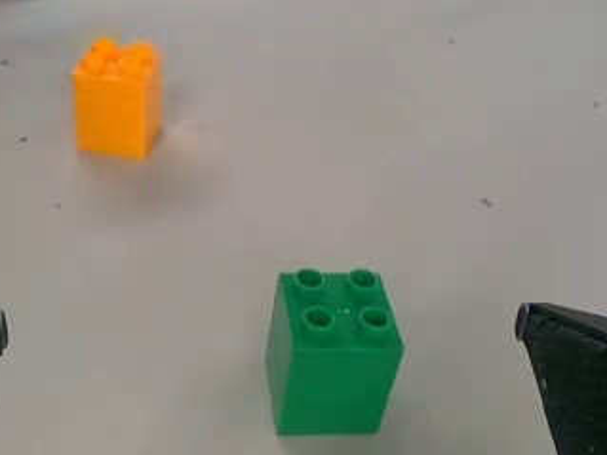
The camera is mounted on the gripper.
If I want a cropped picture showing the orange cube at pixel (118, 86) without the green cube at pixel (333, 353), should I cut from the left or right side?
Answer:
right
In a per-half count of items, which half's total, right or left, does the orange cube at pixel (118, 86) not add to?
Answer:
right
